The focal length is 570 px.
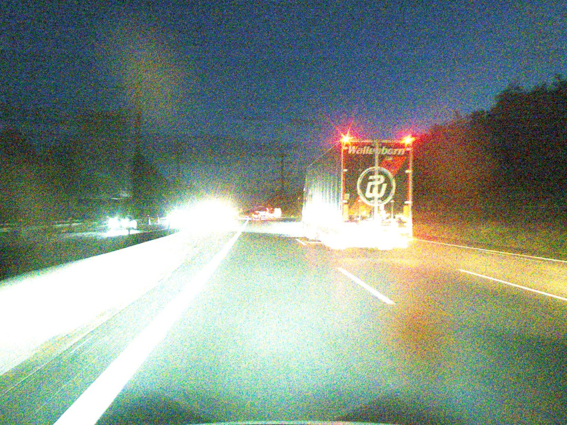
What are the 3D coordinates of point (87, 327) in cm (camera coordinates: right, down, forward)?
(-259, 145, 749)

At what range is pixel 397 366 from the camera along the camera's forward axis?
19.3ft

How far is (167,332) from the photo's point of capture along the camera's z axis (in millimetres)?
7291

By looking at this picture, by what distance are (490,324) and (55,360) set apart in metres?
5.82

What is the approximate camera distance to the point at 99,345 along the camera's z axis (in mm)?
6496

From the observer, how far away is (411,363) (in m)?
6.02

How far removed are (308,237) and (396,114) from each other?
14.2m

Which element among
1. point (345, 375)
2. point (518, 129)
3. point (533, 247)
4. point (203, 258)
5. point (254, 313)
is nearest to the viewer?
point (345, 375)

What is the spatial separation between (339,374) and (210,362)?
4.32 ft

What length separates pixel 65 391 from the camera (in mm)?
4761

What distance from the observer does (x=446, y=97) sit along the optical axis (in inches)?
744

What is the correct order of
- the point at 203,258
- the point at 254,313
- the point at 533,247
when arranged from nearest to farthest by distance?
1. the point at 254,313
2. the point at 203,258
3. the point at 533,247

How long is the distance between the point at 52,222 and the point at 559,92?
53.4 meters

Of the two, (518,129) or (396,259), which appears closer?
(396,259)

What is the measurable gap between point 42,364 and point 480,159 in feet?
154

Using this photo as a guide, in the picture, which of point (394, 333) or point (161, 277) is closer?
point (394, 333)

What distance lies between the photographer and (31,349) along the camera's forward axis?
19.3ft

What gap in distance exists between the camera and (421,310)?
30.8 ft

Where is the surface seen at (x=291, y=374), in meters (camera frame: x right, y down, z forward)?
(0.08, 1.49, 5.54)

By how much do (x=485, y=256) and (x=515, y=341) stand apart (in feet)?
50.7

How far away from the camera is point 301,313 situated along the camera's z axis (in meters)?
8.83

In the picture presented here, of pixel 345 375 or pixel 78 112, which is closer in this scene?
pixel 345 375

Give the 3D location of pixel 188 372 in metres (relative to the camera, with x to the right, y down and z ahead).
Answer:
(-0.92, 1.47, 5.54)
